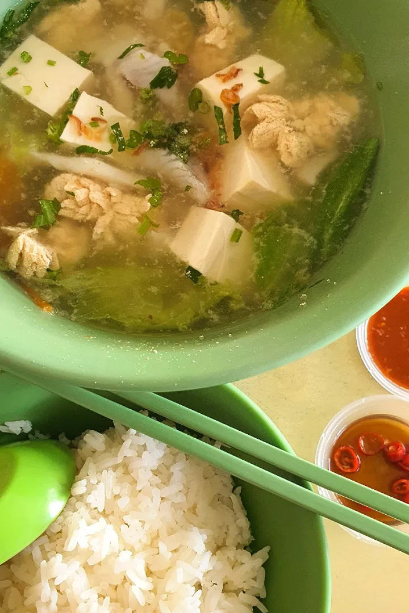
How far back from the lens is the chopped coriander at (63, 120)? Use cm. 30.1 cm or so.
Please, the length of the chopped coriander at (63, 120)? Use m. That's around 0.021 m.
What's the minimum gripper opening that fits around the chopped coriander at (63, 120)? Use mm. Around 6 mm across.
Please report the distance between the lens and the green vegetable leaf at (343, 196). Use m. Close to 0.288 m.
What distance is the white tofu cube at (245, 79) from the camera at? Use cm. Close to 29.9 cm.
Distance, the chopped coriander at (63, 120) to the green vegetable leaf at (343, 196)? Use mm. Straight line: 106 mm.
